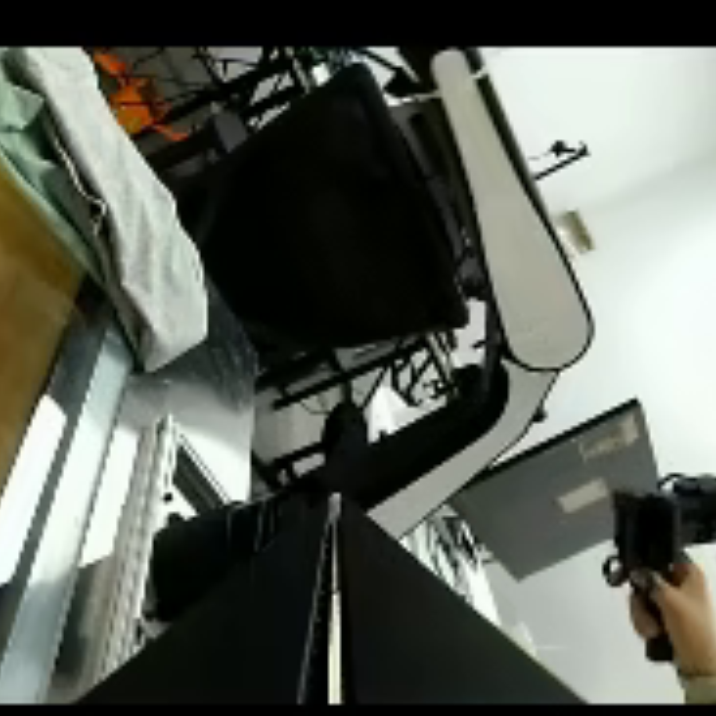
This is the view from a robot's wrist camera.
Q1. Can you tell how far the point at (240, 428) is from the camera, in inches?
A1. 42.6

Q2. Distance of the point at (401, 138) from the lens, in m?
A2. 1.549

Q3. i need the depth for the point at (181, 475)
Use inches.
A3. 34.9

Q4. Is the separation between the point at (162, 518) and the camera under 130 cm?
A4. yes

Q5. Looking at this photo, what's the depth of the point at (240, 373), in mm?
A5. 1159

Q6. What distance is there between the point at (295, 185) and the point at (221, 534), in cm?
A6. 95.5

